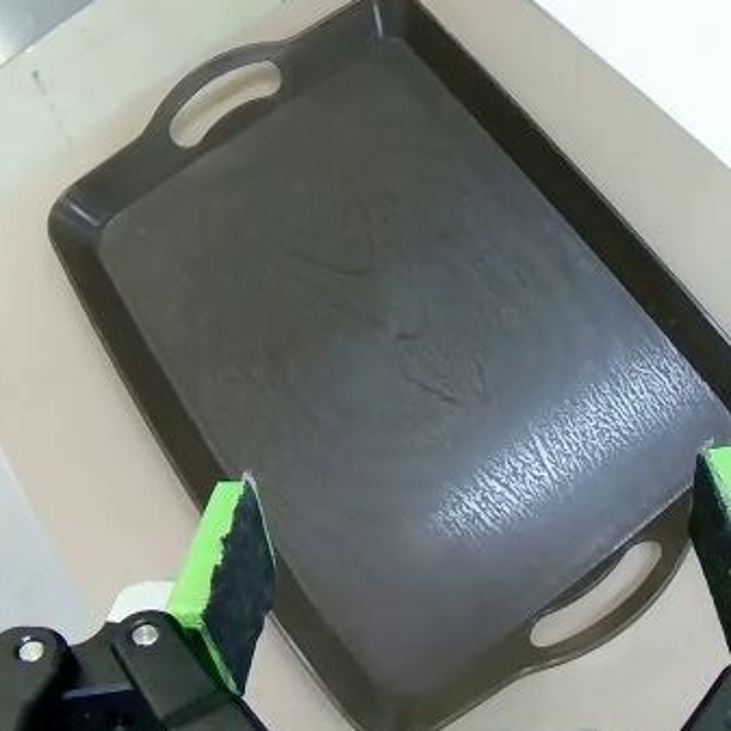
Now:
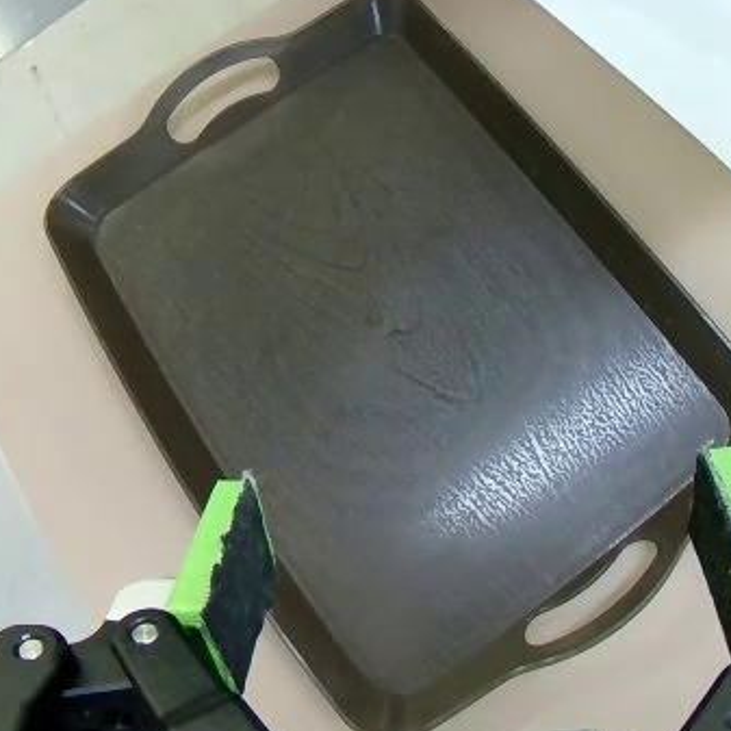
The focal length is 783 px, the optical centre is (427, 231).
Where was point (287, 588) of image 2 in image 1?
[290, 590]
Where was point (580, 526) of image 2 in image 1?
[584, 527]
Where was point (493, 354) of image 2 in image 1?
[497, 356]
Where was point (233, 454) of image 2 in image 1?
[238, 457]
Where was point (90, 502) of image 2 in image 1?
[94, 506]
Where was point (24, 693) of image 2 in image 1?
on the gripper
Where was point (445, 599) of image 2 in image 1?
[451, 601]
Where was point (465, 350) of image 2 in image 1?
[469, 352]
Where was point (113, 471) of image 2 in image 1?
[118, 475]
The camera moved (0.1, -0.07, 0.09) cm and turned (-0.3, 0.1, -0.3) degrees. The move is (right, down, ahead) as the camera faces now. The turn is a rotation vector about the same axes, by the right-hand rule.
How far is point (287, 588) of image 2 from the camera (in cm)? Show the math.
Match in image 1: (290, 590)
Lens distortion: too large to triangulate
Depth ≈ 39.7 cm
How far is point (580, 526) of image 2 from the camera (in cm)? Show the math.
Match in image 1: (584, 527)
Lens distortion: too large to triangulate
Depth ≈ 40.4 cm
